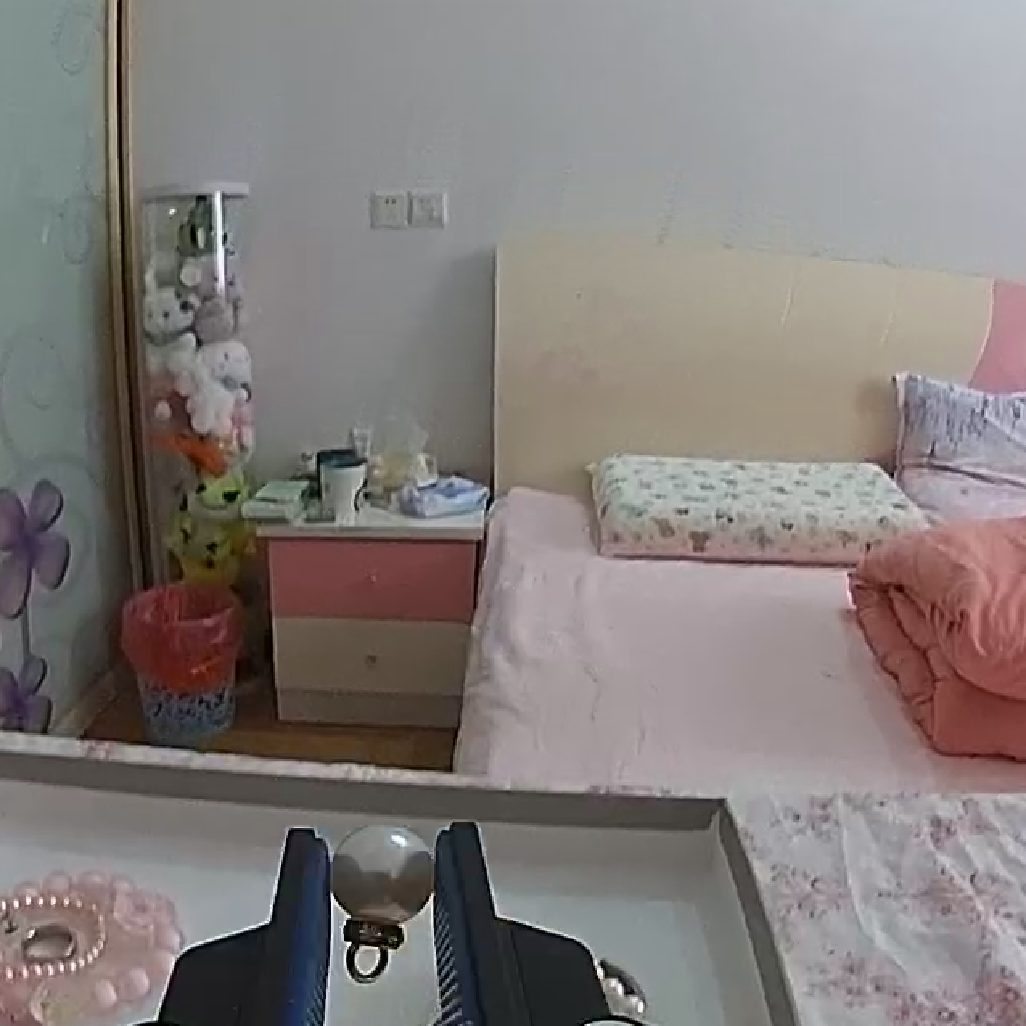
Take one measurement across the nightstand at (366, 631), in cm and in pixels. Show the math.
Physical size ≈ 46.5 cm
Edges: (364, 722), (371, 508)
Apparent size = √((371 − 364)² + (722 − 508)²) = 214 px
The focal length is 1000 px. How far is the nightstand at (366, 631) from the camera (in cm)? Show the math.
Distance = focal length × physical size ÷ apparent size = 1000 × 46.5 ÷ 214 = 217.3 cm
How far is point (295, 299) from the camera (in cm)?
224.4
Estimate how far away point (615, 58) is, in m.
1.96
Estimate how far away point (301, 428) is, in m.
2.33
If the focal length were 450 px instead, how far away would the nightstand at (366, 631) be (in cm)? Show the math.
Distance = focal length × physical size ÷ apparent size = 450 × 46.5 ÷ 214 = 97.8 cm
